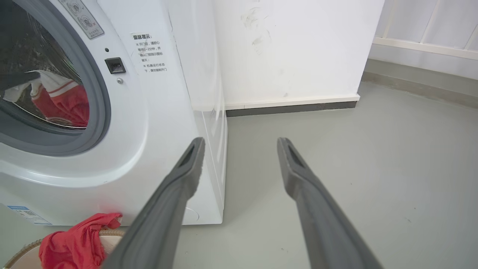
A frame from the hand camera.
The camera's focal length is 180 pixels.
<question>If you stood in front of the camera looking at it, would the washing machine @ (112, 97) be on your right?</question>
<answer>yes</answer>
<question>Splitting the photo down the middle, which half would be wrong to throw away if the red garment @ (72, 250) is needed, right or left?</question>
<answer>left</answer>
